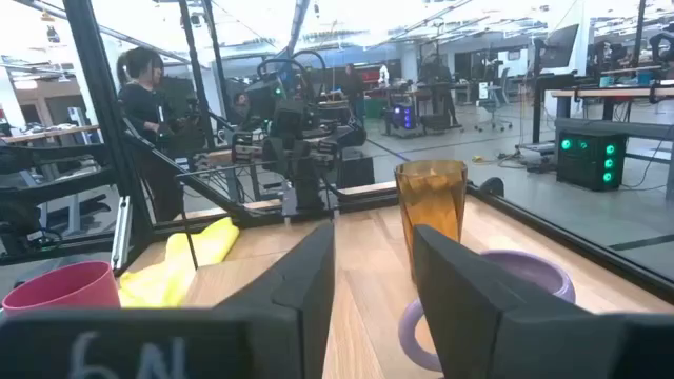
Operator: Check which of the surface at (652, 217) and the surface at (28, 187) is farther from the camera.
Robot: Of the surface at (652, 217) and the surface at (28, 187), the more remote from the camera is the surface at (652, 217).
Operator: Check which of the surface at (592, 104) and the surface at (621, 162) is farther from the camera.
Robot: Of the surface at (592, 104) and the surface at (621, 162), the more remote from the camera is the surface at (592, 104).
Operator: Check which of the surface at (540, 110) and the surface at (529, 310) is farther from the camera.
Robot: Of the surface at (540, 110) and the surface at (529, 310), the more remote from the camera is the surface at (540, 110).
